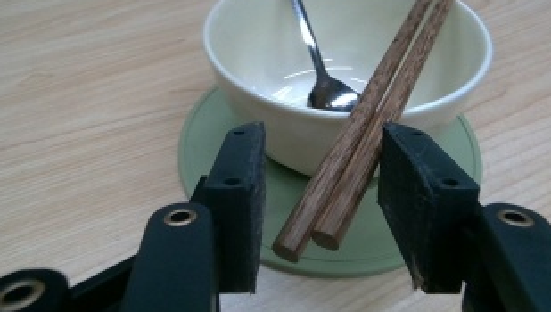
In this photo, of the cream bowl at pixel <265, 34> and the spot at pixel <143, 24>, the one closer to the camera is the cream bowl at pixel <265, 34>.
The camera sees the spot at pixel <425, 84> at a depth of 19.7cm.
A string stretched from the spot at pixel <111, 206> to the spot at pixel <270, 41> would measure 11.7cm.
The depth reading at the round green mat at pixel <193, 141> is 21.2cm.
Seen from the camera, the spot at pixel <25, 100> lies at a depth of 24.3cm.
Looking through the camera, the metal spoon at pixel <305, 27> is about 19.6cm away.
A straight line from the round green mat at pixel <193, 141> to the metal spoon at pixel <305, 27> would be 8.5cm long.
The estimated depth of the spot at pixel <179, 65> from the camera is 26.6cm.
